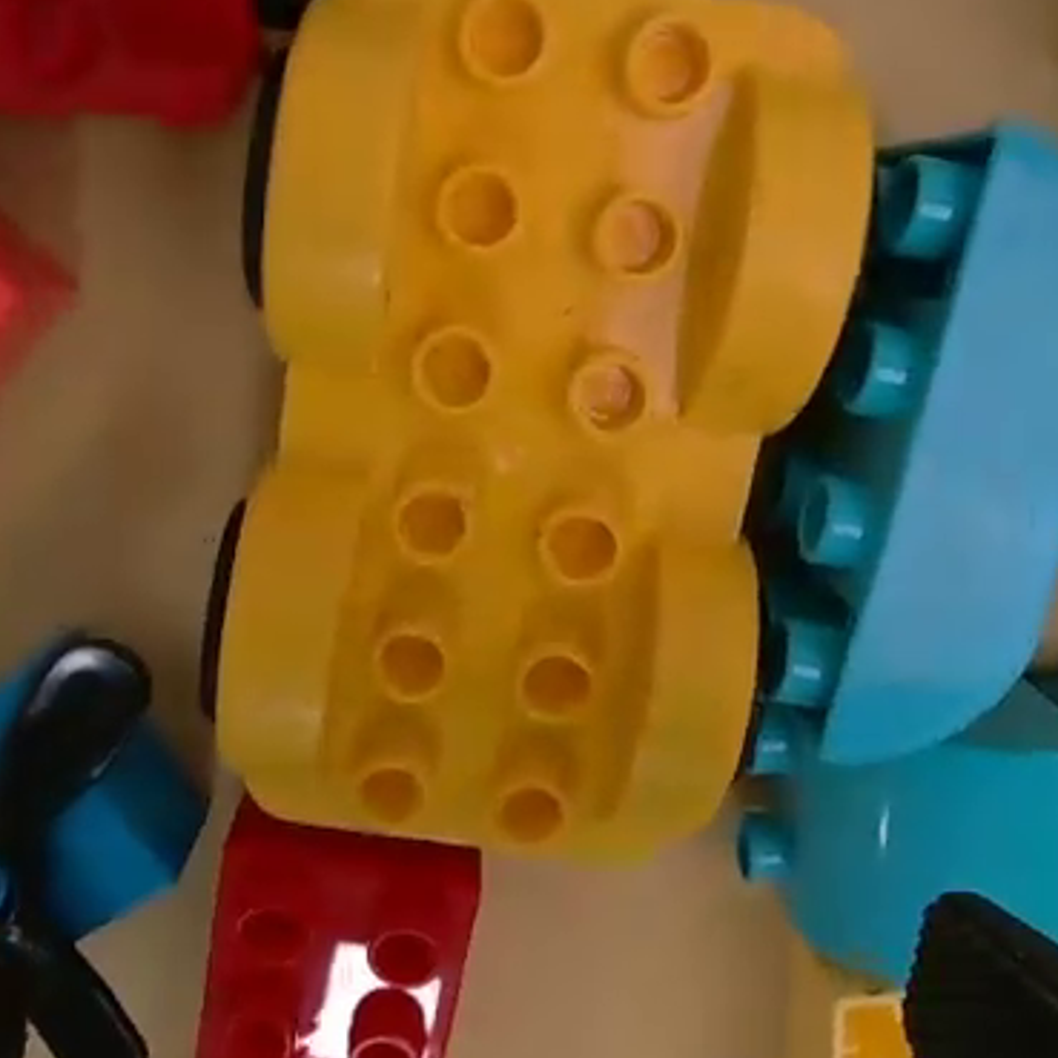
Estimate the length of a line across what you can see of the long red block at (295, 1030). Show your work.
Physical span ≈ 3.2 cm
Endpoints: (203, 1016), (446, 1054)
Span in pixels = √((446 − 203)² + (1054 − 1016)²) = 246 px
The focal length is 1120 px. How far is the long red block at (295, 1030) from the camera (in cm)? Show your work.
Depth = focal length × physical span ÷ span in pixels = 1120 × 3.2 ÷ 246 = 14.6 cm
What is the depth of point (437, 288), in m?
0.113
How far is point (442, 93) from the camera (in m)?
0.108
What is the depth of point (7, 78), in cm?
11.5
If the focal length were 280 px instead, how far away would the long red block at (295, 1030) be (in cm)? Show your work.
Depth = focal length × physical span ÷ span in pixels = 280 × 3.2 ÷ 246 = 3.6 cm
